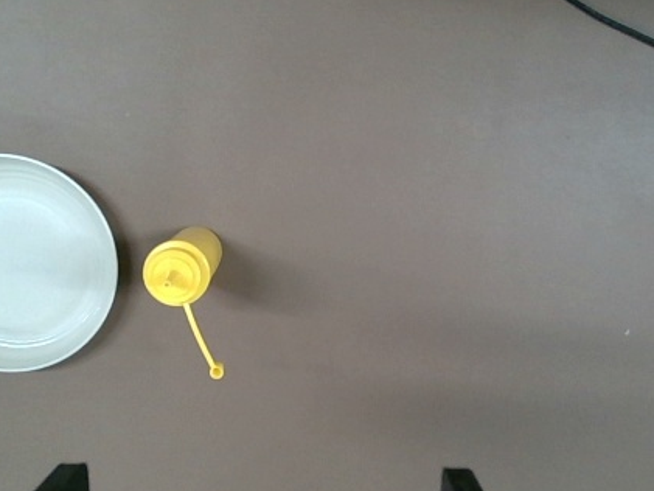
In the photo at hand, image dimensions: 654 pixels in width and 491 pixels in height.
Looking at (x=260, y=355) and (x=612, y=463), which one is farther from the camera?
(x=612, y=463)

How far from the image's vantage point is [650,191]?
599mm

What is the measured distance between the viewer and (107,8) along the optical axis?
0.531 metres

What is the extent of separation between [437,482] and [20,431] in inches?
16.60

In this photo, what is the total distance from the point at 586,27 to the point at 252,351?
1.449ft

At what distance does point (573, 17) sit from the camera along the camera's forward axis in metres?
0.571

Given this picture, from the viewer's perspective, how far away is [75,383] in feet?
1.872

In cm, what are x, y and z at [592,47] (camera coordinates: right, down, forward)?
(25.0, -18.6, 57.6)

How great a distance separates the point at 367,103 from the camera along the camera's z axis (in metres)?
0.562

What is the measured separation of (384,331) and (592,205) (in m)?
0.238

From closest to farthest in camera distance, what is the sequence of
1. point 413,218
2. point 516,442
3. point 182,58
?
point 182,58, point 413,218, point 516,442

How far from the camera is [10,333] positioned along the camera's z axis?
55.1 cm

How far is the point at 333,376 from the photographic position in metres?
0.593

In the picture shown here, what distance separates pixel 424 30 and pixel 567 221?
230 millimetres

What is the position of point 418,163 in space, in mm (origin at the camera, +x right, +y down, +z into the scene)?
(86, -77, 574)

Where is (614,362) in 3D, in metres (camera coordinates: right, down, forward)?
(0.294, 0.121, 0.619)

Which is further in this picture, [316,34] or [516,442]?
[516,442]

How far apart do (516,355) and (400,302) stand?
133 mm

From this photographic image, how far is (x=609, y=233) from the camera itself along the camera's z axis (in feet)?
1.971

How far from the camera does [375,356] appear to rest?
1.952 ft

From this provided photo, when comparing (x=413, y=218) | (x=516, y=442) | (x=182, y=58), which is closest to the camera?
(x=182, y=58)

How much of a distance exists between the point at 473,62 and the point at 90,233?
1.269ft
